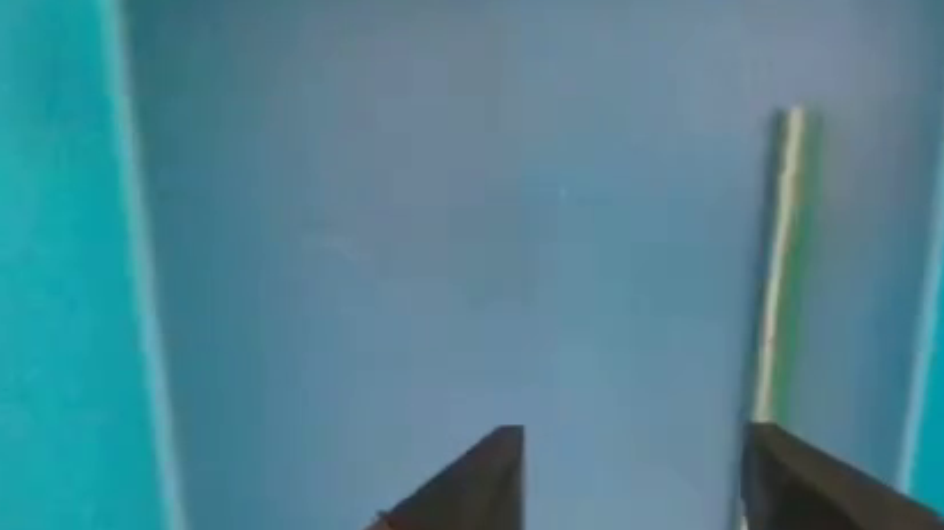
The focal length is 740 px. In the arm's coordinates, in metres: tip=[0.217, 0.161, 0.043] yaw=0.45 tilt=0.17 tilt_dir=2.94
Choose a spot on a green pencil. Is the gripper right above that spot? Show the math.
Green pencil: pixel (769, 325)
Where the gripper would land: (643, 360)
Offset right in the image ≈ 0.025 m
Offset up in the image ≈ 0.008 m
Image right, in the arm's axes = (cos(yaw), sin(yaw)) = (cos(0.45), sin(0.45)) = (0.900, 0.435)
Image up, in the arm's axes = (-sin(yaw), cos(yaw)) = (-0.435, 0.900)
Move = offset right × image right + offset up × image up = 0.025 × (0.900, 0.435) + 0.008 × (-0.435, 0.900) = (0.019, 0.018) m
Goal = tip + move = (0.217, 0.161) + (0.019, 0.018) = (0.236, 0.179) m
Distance to move = √(0.019² + 0.018²) = 0.026 m
Lined up (within 0.02 m)? 0.026 ≥ 0.02, so no
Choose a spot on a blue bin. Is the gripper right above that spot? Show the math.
Blue bin: pixel (284, 186)
Where the gripper would land: (643, 360)
Offset right in the image ≈ -0.075 m
Offset up in the image ≈ 0.035 m
Image right, in the arm's axes = (cos(yaw), sin(yaw)) = (cos(0.45), sin(0.45)) = (0.900, 0.435)
Image up, in the arm's axes = (-sin(yaw), cos(yaw)) = (-0.435, 0.900)
Move = offset right × image right + offset up × image up = -0.075 × (0.900, 0.435) + 0.035 × (-0.435, 0.900) = (-0.083, -0.001) m
Goal = tip + move = (0.217, 0.161) + (-0.083, -0.001) = (0.134, 0.160) m
Distance to move = √((-0.083)² + (-0.001)²) = 0.083 m
Lined up (within 0.02 m)? 0.083 ≥ 0.02, so no
